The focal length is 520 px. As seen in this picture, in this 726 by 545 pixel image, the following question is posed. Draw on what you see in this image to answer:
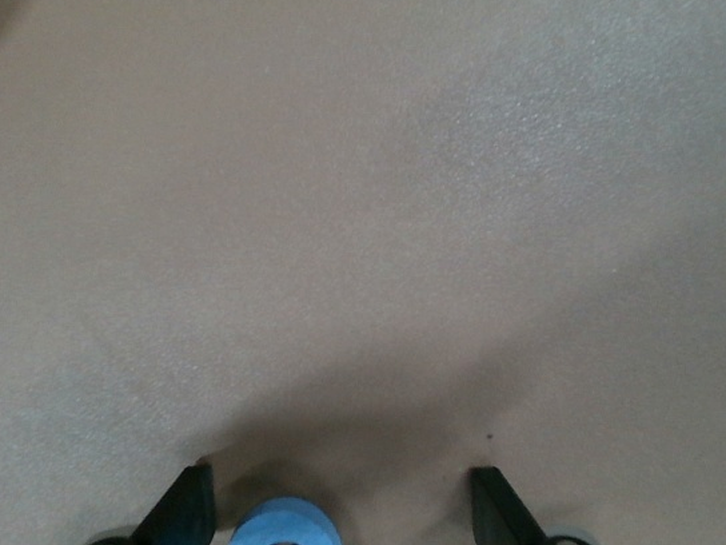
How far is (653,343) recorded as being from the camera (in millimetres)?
140

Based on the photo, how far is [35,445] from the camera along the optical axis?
0.153m

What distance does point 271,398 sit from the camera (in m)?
0.148

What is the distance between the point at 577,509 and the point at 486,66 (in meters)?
0.127

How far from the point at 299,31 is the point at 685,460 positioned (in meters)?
0.161

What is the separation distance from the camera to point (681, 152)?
0.139 m

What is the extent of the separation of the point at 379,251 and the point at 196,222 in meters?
0.053

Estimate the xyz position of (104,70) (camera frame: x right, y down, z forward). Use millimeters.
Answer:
(-73, -57, 150)

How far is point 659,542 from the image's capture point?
140 mm

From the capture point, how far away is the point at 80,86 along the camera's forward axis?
15.0cm

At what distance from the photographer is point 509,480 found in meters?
0.143

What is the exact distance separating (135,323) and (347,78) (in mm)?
92

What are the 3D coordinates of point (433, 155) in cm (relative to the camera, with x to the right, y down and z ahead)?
(1.9, -3.2, 14.4)

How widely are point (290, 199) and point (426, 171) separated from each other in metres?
0.039

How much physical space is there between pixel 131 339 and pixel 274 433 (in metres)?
0.050

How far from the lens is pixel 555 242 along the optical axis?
0.141m

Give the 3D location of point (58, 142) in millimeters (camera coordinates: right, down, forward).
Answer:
(-87, -37, 151)

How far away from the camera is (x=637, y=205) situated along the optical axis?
0.140 meters
